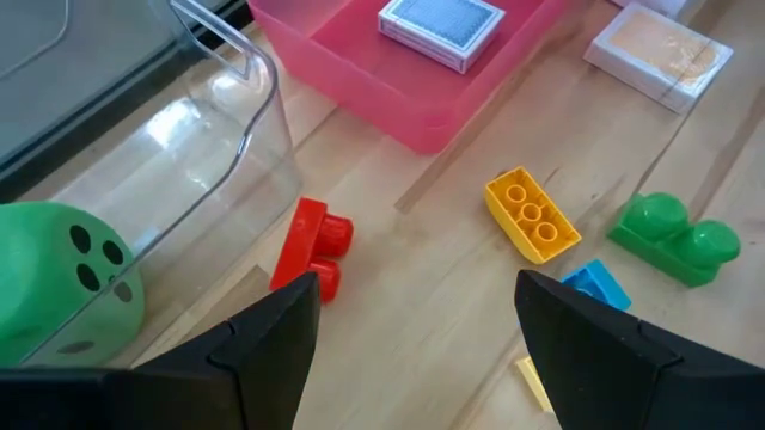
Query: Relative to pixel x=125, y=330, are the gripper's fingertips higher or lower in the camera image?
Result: Higher.
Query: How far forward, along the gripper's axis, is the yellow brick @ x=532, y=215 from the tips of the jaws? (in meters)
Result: 0.150 m.
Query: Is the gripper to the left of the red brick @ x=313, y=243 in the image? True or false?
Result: False.
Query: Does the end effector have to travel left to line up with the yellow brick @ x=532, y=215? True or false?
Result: False.
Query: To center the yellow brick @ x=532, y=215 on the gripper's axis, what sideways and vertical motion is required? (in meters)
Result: Right 0.089 m, then down 0.032 m.
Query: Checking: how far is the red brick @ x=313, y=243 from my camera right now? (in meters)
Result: 0.244 m.
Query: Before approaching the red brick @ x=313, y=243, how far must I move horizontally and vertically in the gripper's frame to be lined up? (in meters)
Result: Left 0.056 m, then down 0.042 m.
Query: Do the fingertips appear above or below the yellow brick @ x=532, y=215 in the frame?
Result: Below.
